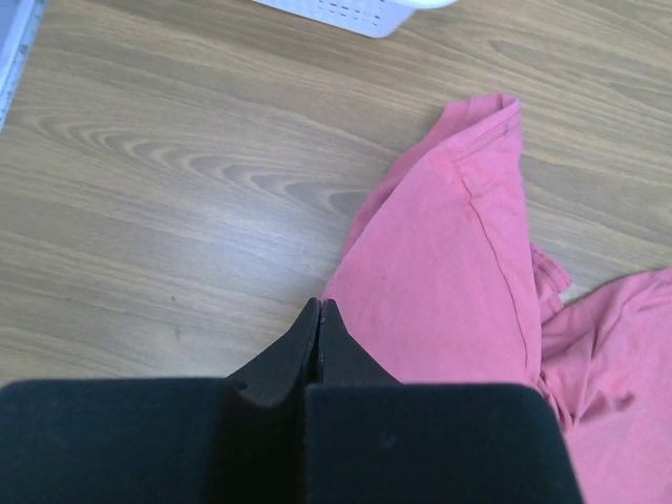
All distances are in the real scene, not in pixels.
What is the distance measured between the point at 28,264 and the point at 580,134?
0.457 metres

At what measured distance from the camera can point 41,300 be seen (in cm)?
30.3

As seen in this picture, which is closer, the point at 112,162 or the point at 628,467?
the point at 112,162

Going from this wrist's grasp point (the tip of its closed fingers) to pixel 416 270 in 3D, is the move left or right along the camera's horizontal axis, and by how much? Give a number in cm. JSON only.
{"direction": "right", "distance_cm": 6.7}

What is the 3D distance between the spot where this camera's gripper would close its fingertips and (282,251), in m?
0.178

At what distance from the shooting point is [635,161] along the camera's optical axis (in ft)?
1.168

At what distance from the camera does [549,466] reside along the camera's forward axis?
2.9 cm

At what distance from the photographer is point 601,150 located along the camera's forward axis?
0.354m

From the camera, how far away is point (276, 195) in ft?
1.064

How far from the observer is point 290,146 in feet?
1.076

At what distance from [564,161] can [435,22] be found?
162 millimetres

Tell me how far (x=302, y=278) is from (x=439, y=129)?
0.540ft

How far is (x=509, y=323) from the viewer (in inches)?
12.86

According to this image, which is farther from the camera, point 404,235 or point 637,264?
point 637,264

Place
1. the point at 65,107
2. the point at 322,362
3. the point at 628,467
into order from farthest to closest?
the point at 628,467, the point at 65,107, the point at 322,362

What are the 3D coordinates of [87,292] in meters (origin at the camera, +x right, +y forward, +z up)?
(-0.189, 0.306, -0.026)

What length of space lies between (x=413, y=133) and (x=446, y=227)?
8.2cm

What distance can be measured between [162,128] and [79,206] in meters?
0.086

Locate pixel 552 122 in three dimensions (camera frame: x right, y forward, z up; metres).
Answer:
(0.184, 0.351, 0.117)

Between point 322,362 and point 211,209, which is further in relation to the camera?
point 211,209

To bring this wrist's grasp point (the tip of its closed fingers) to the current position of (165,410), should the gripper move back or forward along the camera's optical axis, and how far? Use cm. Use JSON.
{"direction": "back", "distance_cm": 11.7}

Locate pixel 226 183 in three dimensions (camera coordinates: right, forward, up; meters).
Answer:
(-0.088, 0.321, 0.059)

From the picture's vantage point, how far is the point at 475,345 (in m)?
0.326

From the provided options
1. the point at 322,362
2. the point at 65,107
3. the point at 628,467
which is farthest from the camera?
the point at 628,467

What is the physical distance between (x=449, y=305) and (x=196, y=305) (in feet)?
0.647

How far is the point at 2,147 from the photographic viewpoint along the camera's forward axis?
0.307 metres

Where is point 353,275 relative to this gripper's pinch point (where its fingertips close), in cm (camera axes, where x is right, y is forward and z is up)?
(1.7, 17.1, 0.3)
